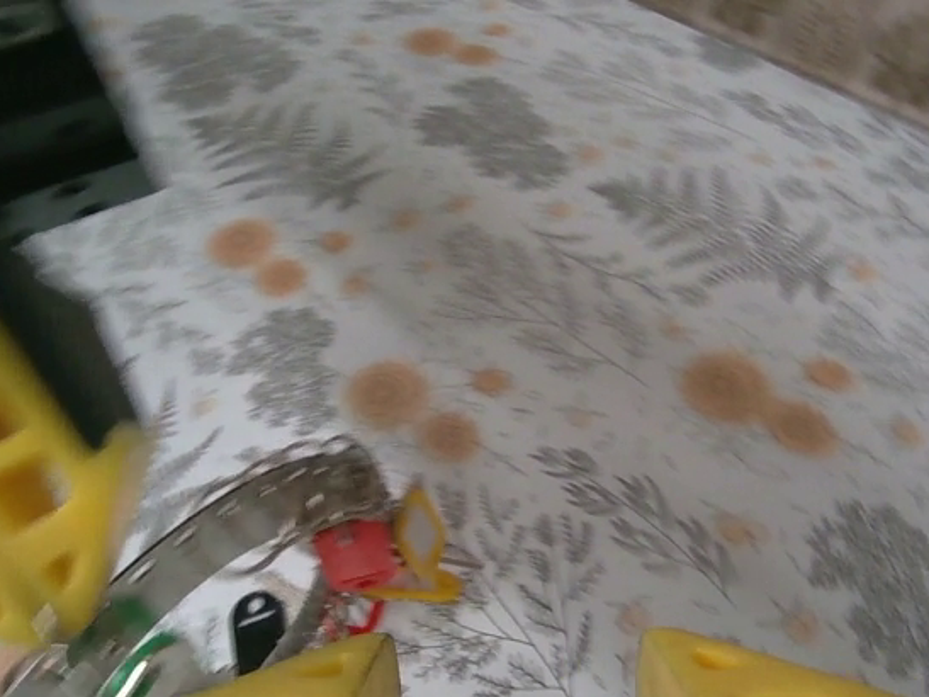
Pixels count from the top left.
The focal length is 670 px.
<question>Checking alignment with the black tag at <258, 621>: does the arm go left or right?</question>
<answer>left</answer>
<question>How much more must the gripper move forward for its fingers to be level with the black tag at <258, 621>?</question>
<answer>144 millimetres</answer>
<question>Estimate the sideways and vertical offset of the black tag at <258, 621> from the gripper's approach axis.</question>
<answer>left by 106 millimetres / down by 126 millimetres</answer>
